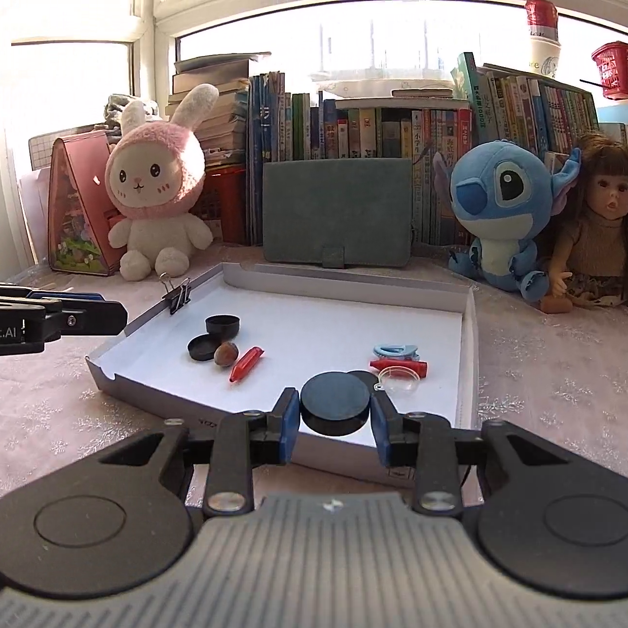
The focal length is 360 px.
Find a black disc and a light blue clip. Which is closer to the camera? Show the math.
Black disc: at (336, 401), depth ≈ 12.2 cm
Light blue clip: at (395, 351), depth ≈ 30.0 cm
Depths: 12.2 < 30.0
Answer: black disc
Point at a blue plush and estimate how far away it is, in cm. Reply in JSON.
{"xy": [498, 213], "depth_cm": 37.4}
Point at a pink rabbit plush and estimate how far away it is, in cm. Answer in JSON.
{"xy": [155, 195], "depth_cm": 45.4}
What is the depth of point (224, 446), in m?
0.077
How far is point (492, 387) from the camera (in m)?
0.271
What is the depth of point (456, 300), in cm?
36.4
